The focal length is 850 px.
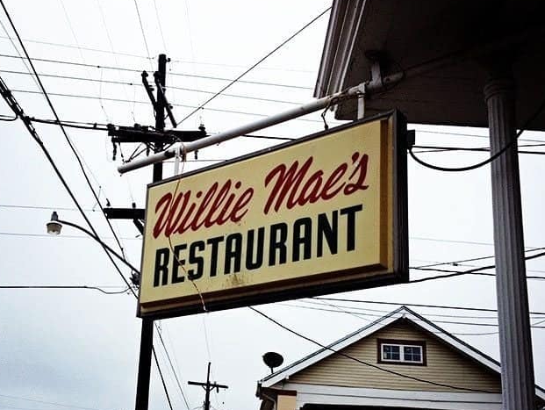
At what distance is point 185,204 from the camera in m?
5.28

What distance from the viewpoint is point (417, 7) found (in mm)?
5269

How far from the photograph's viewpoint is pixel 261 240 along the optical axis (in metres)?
4.78

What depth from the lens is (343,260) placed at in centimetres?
437

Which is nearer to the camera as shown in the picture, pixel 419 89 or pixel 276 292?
pixel 276 292

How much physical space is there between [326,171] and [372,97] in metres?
1.16

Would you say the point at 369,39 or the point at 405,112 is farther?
the point at 405,112

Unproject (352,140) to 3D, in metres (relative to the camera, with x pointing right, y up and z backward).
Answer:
(0.44, 0.36, -4.66)

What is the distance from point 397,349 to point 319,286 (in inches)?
710

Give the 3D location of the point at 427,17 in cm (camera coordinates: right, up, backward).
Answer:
(99, 119, -537)

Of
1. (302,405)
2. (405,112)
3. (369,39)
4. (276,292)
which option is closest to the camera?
(276,292)

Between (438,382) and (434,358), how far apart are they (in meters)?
0.63

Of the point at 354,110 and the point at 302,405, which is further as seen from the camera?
the point at 302,405

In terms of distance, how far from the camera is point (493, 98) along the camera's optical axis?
5721mm

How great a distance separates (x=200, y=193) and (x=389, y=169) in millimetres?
1325

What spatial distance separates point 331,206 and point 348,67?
1540mm

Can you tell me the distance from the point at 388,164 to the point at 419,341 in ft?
59.7

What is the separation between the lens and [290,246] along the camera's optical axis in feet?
15.3

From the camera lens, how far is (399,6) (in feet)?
17.2

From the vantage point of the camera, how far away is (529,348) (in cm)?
518

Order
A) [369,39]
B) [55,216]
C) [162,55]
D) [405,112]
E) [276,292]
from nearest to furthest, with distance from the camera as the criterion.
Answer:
1. [276,292]
2. [369,39]
3. [405,112]
4. [55,216]
5. [162,55]

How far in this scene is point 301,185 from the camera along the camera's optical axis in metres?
4.76

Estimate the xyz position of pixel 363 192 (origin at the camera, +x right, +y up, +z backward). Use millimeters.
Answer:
(482, 65, -4461)
